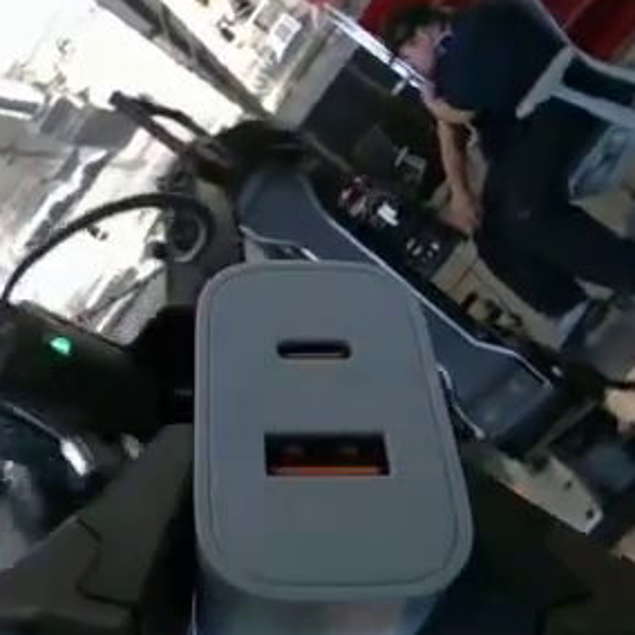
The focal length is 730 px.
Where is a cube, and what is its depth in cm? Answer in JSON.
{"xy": [327, 450], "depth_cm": 7.7}
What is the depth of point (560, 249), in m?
2.44
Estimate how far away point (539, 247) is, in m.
2.46
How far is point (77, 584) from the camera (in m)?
0.06
